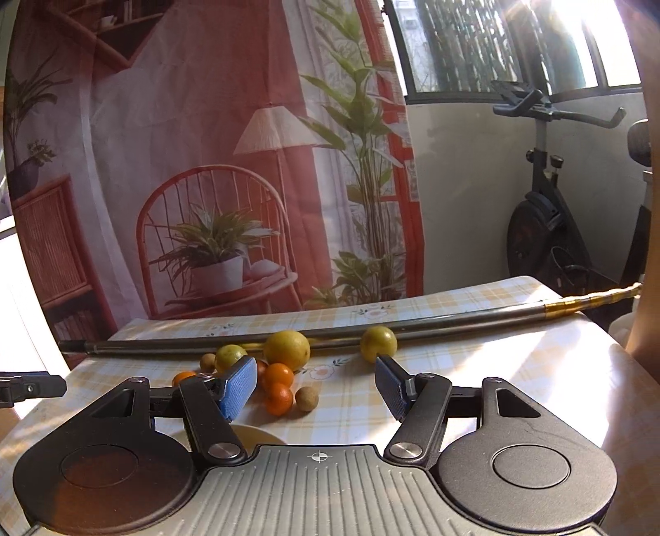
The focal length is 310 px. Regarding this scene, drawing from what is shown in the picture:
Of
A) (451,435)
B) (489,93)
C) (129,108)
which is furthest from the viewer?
(489,93)

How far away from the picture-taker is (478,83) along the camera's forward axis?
117.1cm

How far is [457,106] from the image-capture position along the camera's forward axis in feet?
3.759

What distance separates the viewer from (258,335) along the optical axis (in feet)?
1.455

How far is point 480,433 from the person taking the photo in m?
0.059

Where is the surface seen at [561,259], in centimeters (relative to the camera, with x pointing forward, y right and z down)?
(62.8, 65.4, -7.5)

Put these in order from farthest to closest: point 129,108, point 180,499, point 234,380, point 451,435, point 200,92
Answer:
point 200,92, point 129,108, point 451,435, point 234,380, point 180,499

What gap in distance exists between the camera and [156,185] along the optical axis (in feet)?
2.140

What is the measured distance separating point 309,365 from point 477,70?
167.4 cm

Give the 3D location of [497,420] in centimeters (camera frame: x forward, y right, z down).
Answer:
(6.3, 4.6, 3.4)

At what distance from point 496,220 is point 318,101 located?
1033mm

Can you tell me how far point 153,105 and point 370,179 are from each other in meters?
0.669

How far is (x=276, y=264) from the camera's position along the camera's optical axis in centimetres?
85.6

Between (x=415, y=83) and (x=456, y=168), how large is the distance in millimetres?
498

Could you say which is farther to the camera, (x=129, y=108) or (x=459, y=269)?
(x=459, y=269)

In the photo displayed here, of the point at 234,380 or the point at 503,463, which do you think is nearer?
the point at 503,463

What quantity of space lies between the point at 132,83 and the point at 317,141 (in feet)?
1.777

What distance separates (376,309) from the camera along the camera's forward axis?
0.524 m

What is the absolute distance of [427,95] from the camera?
1219mm

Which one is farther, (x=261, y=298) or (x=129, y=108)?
(x=261, y=298)

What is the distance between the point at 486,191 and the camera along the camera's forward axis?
1257mm

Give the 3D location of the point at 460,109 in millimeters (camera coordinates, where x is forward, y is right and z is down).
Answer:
(1149, 675, -837)

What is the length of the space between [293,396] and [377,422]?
0.361 ft
